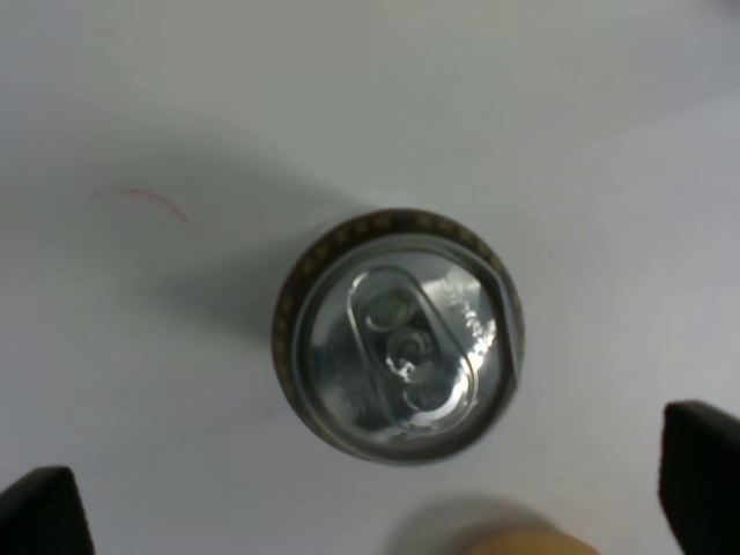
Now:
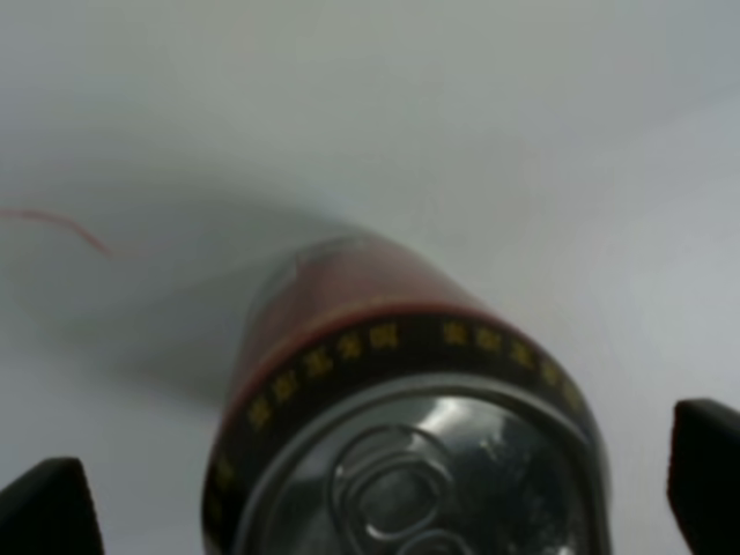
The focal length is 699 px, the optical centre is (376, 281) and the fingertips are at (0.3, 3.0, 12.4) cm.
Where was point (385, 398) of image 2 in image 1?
[383, 251]
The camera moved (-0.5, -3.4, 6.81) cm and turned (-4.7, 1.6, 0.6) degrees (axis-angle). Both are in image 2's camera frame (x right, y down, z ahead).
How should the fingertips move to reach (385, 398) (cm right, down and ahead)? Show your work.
Match in image 1: (383, 251)
Lens distortion: small
Corrected for the turn = (383, 251) rotated by (4.7, -1.6, -0.6) degrees = (363, 193)
Shift in y = 193 − 398 = -205 px
Pixels from centre = 193 − 281 = -88 px
Depth = (focal length × move down − pixels from centre × move ahead) / shift = (699 × (-3.4) − (-88) × 6.81) / (-205) = (-2376.6 − (-599.28)) / (-205) = -1777.32 / (-205) = 8.7 cm
Right of the camera = (x − centre x) × depth / focal length = (385 − 376) × 8.7 / 699 = 0.1 cm
Down from the camera = (y − centre y) × depth / focal length = (398 − 281) × 8.7 / 699 = 1.5 cm
From the fingertips = (right, down, depth) − fingertips = (0.1, 1.5, 8.7) − (0.3, 3.0, 12.4) = (-0.2, -1.5, -3.7) cm
Would closing now pinch that exact spot? no
